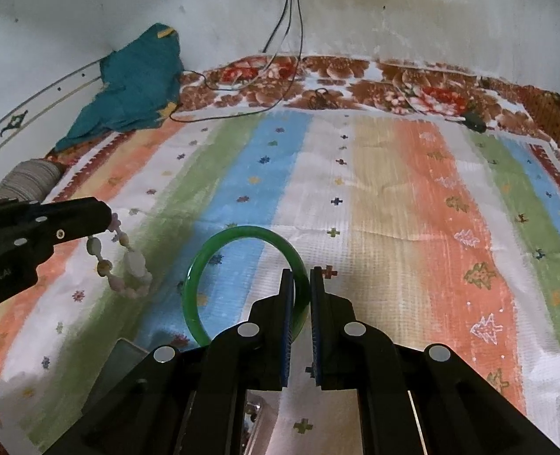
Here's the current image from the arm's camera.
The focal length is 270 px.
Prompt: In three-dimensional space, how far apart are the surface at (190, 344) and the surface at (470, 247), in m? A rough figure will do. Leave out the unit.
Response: 0.36

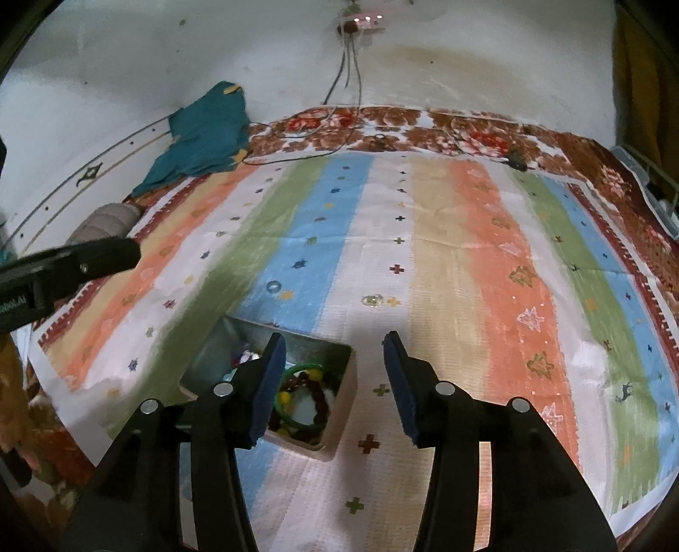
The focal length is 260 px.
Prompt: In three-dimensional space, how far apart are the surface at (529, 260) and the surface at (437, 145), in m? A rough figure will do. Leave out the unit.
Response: 0.51

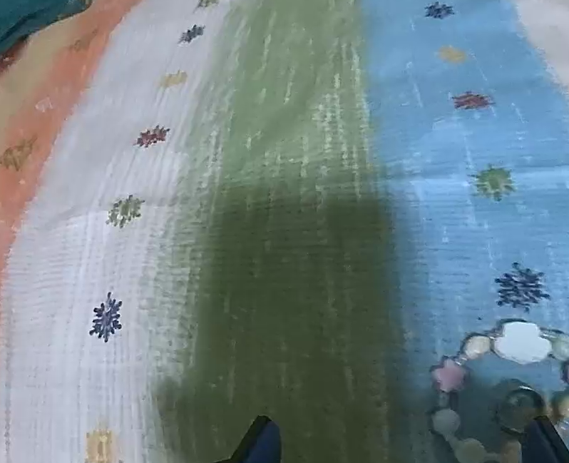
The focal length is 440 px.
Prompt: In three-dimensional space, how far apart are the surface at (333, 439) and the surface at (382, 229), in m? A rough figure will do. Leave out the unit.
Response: 0.09

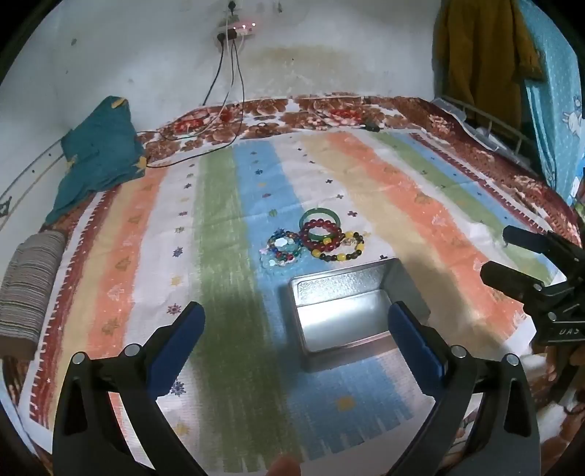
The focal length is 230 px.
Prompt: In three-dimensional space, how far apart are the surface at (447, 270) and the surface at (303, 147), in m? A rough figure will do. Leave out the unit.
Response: 0.54

